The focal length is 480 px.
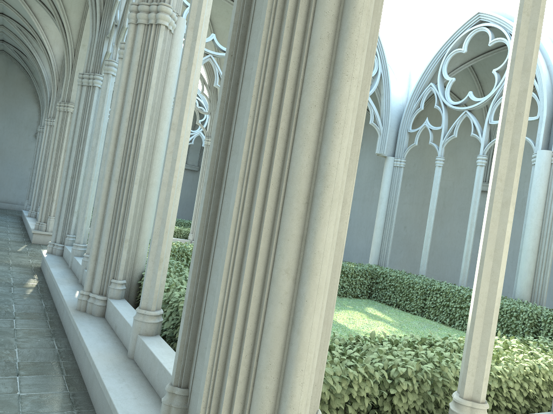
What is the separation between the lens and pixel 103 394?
12.4 ft

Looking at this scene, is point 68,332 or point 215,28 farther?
point 215,28

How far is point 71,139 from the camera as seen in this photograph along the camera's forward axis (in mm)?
9687

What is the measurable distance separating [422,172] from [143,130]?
49.2 feet

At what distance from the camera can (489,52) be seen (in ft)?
44.2

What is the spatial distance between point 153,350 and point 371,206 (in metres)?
17.8

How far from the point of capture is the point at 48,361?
4.83 m

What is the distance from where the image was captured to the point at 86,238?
840 centimetres

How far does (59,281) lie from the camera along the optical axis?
707 centimetres

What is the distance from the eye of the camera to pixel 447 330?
9780 millimetres

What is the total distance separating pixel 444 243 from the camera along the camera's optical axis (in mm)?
17253

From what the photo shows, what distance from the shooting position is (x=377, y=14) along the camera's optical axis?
257 centimetres

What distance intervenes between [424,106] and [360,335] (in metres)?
16.6

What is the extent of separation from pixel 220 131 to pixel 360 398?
211cm

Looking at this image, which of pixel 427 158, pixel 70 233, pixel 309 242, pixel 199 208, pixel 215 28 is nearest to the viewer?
pixel 309 242

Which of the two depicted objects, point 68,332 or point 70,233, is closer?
point 68,332

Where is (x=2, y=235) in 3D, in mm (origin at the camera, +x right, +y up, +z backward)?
(-7932, -838, -13888)

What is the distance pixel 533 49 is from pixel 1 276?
28.4ft

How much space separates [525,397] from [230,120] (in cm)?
365

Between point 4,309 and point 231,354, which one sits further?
point 4,309

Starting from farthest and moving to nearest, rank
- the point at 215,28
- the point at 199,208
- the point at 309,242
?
the point at 199,208
the point at 215,28
the point at 309,242

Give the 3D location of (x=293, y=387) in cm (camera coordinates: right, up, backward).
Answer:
(8, -83, -220)

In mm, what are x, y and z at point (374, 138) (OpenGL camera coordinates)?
(4387, 3058, -21437)
